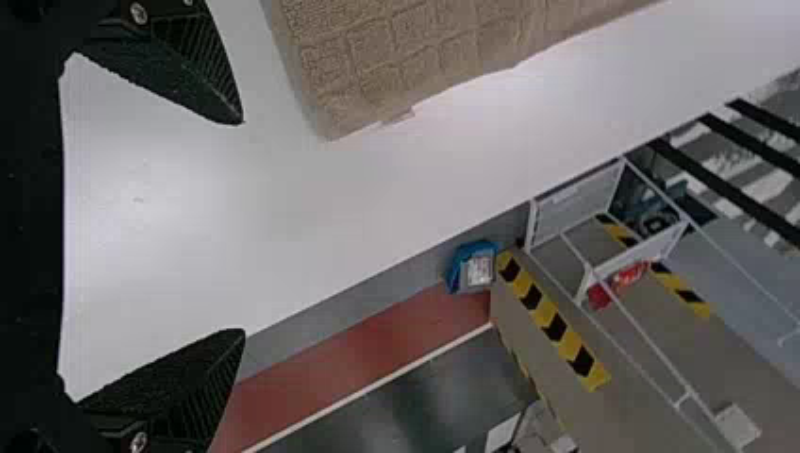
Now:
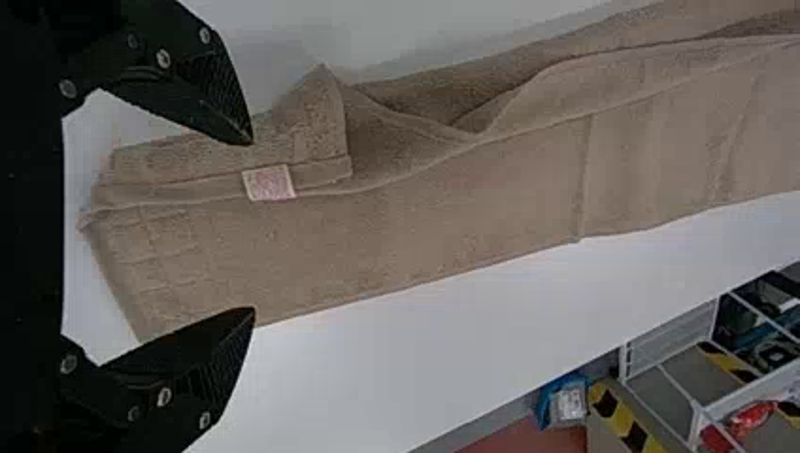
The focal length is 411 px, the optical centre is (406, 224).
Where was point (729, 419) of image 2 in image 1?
[611, 278]
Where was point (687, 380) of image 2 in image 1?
[582, 247]
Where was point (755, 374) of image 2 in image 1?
[637, 240]
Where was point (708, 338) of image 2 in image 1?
[605, 211]
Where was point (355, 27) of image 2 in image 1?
out of view
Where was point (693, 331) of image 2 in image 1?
[593, 203]
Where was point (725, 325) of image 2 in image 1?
[620, 199]
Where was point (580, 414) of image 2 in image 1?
[486, 280]
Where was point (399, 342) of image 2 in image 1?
[243, 164]
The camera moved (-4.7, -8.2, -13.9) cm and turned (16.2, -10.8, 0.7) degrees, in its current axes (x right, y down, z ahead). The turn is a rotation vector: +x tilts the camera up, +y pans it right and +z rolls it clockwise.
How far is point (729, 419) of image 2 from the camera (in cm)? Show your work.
In image 1: (611, 278)
Lens distortion: small
Corrected for the turn = (611, 278) rotated by (-16.2, 10.8, -0.7) degrees = (746, 417)
Parallax in x = 746 - 729 = 17 px
Pixels from centre = 746 - 406 = 340 px
Depth = (focal length * move right - pixels from centre * move ahead) / parallax = (411 * (-4.7) - 340 * (-13.9)) / 17 = (-1931.7 - (-4726)) / 17 = 2794.3 / 17 = 164.4 cm
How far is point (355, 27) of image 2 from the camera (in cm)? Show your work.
In image 1: out of view, so can't triangulate
Depth by eye ~ 28.1 cm
